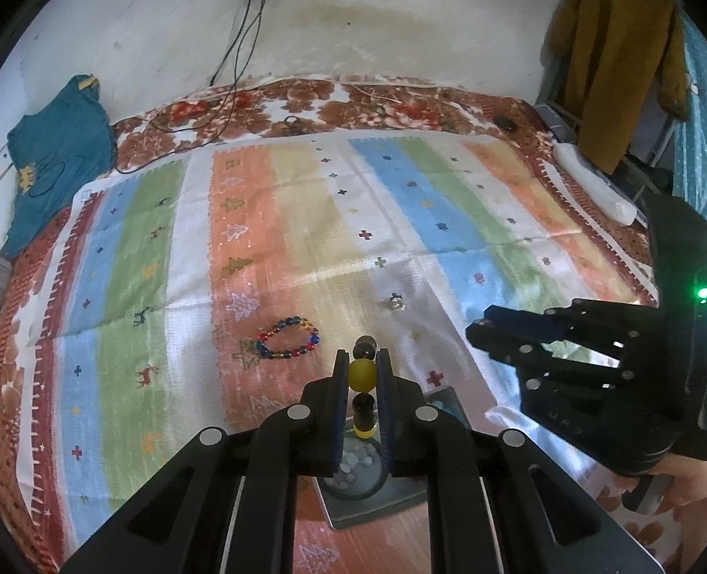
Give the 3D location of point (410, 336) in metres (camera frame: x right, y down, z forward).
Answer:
(0.069, 0.059, 0.335)

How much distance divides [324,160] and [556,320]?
20.78 inches

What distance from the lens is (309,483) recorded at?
0.22 metres

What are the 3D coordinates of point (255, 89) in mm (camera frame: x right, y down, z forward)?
(-308, -611, 688)

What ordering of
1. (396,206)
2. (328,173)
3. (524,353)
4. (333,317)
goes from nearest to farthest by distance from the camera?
(524,353), (333,317), (396,206), (328,173)

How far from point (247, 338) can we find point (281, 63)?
2.824 ft

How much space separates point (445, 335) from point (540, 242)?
344mm

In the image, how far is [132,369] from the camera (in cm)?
25.8

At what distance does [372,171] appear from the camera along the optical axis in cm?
54.1

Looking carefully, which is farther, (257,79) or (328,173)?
(257,79)

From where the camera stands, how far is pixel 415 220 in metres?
0.46

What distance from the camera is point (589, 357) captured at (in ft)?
1.09

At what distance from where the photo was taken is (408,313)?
1.159ft

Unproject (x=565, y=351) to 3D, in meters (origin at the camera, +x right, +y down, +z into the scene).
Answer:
(0.323, 0.099, 0.338)

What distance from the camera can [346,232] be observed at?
0.42 meters

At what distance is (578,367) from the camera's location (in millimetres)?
103

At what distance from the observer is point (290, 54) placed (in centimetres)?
66.0

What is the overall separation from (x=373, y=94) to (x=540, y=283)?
2.394 ft

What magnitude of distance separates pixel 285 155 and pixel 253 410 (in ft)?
1.64

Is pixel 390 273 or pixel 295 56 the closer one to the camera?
pixel 390 273

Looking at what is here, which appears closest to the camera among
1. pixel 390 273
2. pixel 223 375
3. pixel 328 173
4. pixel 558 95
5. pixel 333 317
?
pixel 223 375

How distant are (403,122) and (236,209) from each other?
57.1 cm
